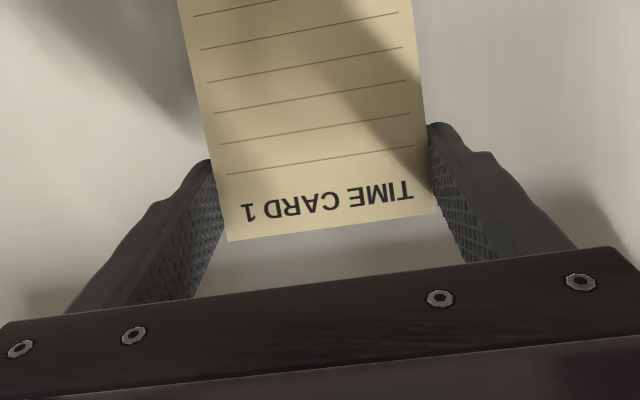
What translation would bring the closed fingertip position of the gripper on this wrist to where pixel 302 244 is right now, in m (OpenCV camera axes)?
(-0.011, 0.038, 0.055)

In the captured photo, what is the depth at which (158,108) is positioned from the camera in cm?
23.0

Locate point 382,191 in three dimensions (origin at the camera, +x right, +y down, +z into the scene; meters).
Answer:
(0.024, -0.003, 0.169)

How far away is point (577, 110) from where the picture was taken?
21.5 cm

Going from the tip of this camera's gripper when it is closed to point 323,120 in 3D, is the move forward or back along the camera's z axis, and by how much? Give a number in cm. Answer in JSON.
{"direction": "back", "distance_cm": 2.0}

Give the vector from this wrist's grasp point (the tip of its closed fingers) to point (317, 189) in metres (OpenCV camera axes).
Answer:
(-0.002, 0.009, -0.014)

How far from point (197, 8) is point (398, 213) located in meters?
0.11

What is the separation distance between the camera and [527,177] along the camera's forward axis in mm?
224

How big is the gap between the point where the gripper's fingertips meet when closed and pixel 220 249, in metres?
0.09

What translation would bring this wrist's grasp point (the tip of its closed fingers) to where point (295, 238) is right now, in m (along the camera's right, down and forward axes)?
(-0.015, 0.035, 0.054)

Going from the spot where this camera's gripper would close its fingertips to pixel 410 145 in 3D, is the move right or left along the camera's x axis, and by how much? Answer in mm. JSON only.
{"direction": "right", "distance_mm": 33}

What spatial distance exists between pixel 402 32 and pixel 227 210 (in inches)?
3.73

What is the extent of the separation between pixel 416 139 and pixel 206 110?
0.08 meters

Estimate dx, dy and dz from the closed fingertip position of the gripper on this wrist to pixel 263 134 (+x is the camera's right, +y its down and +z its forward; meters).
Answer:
(-0.023, -0.012, -0.017)

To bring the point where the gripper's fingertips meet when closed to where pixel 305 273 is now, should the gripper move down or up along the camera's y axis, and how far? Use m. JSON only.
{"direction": "down", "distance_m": 0.054}

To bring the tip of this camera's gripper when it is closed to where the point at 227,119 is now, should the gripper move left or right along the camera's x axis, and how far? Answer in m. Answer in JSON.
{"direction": "left", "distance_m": 0.037}

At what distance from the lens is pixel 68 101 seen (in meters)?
0.23

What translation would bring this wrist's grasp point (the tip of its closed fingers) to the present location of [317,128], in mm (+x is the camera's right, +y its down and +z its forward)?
(-2, -14, -19)

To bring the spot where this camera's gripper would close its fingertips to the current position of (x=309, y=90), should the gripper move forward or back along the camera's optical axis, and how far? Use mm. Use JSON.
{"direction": "back", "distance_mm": 22}

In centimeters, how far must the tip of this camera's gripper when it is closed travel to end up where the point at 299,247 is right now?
6.9
